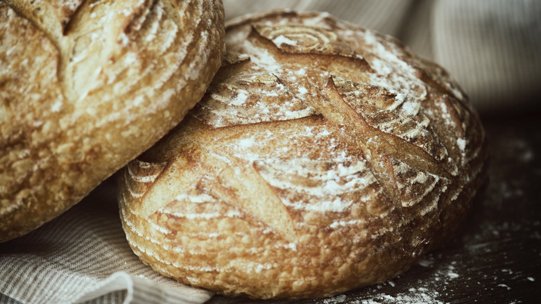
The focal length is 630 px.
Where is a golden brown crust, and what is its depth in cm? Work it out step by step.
Position in the image: (308, 164)
Edges: (125, 225), (471, 109)
Size in pixels = √((471 - 125)² + (225 - 109)²) = 365 px
Real size ≈ 21.5 cm
Depth = focal length · real size / size in pixels = 630 · 21.5 / 365 = 37.1 cm
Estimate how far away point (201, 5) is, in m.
0.371
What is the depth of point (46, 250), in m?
0.398
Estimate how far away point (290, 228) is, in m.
0.352
